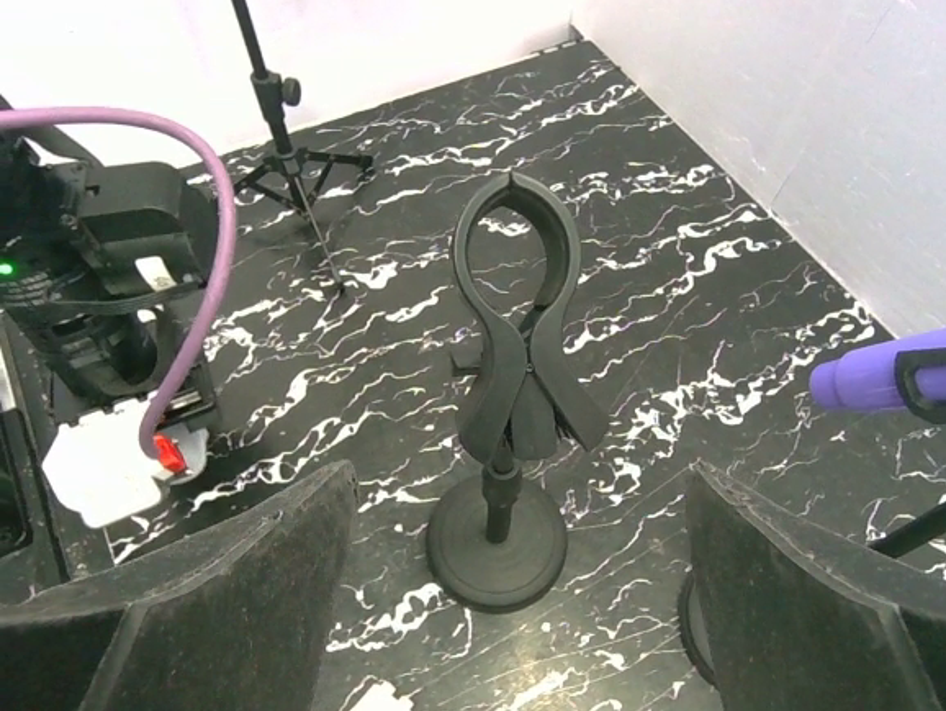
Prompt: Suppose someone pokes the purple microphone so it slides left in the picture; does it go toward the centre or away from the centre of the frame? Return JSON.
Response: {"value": "toward the centre"}

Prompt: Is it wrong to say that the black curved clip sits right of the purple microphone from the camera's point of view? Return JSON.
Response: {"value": "yes"}

